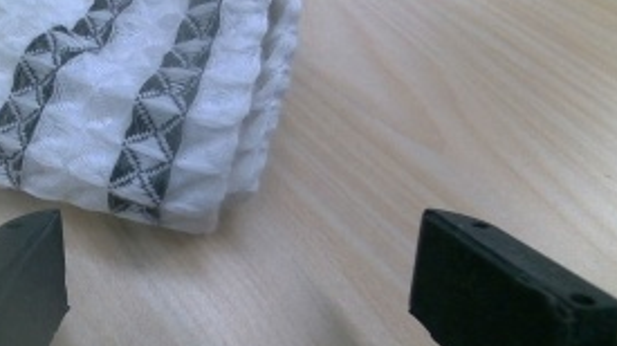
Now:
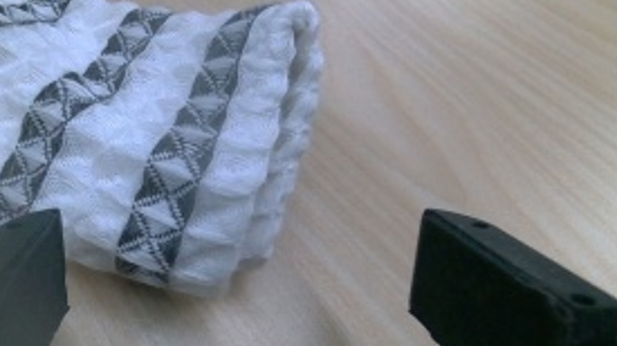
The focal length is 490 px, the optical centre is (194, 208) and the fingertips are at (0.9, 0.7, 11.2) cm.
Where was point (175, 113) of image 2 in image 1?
[161, 58]
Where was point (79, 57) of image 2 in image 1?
[68, 15]
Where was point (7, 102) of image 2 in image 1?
out of view
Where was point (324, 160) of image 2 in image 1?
[307, 111]
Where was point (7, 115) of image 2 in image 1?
out of view
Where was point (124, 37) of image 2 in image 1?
out of view
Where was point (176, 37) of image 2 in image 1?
out of view
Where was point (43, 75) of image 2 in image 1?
[33, 27]
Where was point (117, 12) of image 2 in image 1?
out of view
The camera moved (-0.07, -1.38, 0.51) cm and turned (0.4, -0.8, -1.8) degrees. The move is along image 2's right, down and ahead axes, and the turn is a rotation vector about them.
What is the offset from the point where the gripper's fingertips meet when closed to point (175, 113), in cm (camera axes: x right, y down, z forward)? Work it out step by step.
In image 1: (161, 58)
Lens distortion: small
Corrected for the turn = (161, 58) rotated by (-0.4, 0.8, 1.8) degrees = (173, 61)
Parallax in y = 61 − 113 = -52 px
Pixels from centre = 61 − 208 = -147 px
Depth = (focal length × move down − pixels from centre × move ahead) ÷ parallax = (490 × (-1.38) − (-147) × 0.51) ÷ (-52) = (-676.2 − (-74.97)) ÷ (-52) = -601.23 ÷ (-52) = 11.6 cm
Right of the camera = (x − centre x) × depth ÷ focal length = (175 − 194) × 11.6 ÷ 490 = -0.4 cm
Down from the camera = (y − centre y) × depth ÷ focal length = (113 − 208) × 11.6 ÷ 490 = -2.2 cm
From the fingertips = (right, down, depth) − fingertips = (-0.4, -2.2, 11.6) − (0.9, 0.7, 11.2) = (-1.3, -2.9, 0.4) cm
Is that point where the fingertips would close? no
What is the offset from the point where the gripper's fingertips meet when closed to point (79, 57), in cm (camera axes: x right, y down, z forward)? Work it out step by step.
In image 1: (68, 15)
Lens distortion: small
Corrected for the turn = (68, 15) rotated by (-0.4, 0.8, 1.8) degrees = (82, 16)
Parallax in y = 16 − 57 = -41 px
Pixels from centre = 16 − 208 = -192 px
Depth = (focal length × move down − pixels from centre × move ahead) ÷ parallax = (490 × (-1.38) − (-192) × 0.51) ÷ (-41) = (-676.2 − (-97.92)) ÷ (-41) = -578.28 ÷ (-41) = 14.1 cm
Right of the camera = (x − centre x) × depth ÷ focal length = (79 − 194) × 14.1 ÷ 490 = -3.3 cm
Down from the camera = (y − centre y) × depth ÷ focal length = (57 − 208) × 14.1 ÷ 490 = -4.3 cm
From the fingertips = (right, down, depth) − fingertips = (-3.3, -4.3, 14.1) − (0.9, 0.7, 11.2) = (-4.2, -5.0, 2.9) cm
Is that point where the fingertips would close? no
